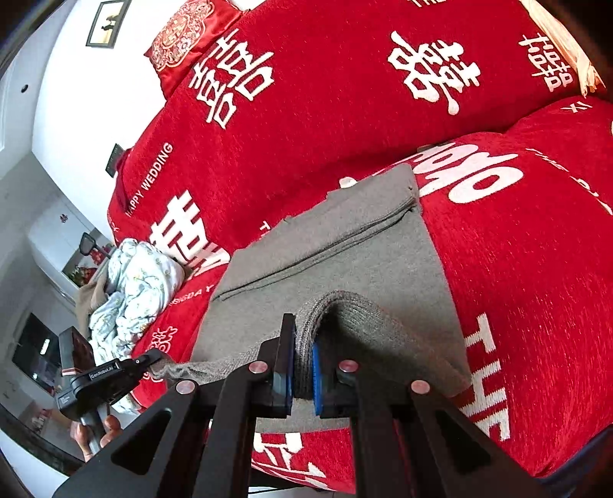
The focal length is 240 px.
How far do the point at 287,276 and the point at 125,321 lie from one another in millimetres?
754

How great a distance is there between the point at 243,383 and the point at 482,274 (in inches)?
7.90

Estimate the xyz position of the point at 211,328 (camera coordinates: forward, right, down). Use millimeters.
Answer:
(390, -160, 121)

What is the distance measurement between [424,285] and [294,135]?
0.404 meters

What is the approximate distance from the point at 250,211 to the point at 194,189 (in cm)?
22.4

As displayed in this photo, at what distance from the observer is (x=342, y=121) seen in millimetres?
398

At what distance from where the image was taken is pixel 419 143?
385 mm

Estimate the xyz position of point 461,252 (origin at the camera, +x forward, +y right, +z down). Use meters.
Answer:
(0.187, 0.154, -0.009)

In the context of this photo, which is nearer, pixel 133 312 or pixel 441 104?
pixel 441 104

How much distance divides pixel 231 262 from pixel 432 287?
0.444 metres

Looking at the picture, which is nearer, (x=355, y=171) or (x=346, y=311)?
(x=346, y=311)

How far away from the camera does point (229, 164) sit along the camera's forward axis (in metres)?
0.547

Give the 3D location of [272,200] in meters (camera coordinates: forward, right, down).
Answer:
(0.558, -0.067, -0.148)

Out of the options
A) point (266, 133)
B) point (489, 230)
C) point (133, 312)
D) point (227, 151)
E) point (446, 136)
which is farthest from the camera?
point (133, 312)

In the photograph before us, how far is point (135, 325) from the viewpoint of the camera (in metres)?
0.668

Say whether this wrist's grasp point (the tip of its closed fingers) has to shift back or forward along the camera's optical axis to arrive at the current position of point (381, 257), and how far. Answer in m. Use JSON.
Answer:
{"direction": "forward", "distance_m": 0.120}

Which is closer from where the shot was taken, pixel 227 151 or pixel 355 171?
pixel 355 171

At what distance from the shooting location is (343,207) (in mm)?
378

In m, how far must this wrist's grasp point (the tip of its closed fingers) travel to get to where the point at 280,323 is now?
0.162

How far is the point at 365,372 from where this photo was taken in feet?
0.244

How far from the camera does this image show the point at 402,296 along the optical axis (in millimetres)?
200

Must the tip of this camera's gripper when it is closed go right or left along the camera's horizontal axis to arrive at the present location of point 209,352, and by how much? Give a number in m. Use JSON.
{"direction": "left", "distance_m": 0.149}

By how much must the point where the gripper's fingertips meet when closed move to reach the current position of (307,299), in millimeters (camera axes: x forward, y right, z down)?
(153, 8, 9)

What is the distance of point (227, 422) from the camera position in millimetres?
52

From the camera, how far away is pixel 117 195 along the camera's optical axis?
759 millimetres

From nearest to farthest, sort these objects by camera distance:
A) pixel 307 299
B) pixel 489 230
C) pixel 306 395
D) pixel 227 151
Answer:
1. pixel 306 395
2. pixel 489 230
3. pixel 307 299
4. pixel 227 151

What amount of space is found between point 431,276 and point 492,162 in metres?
0.229
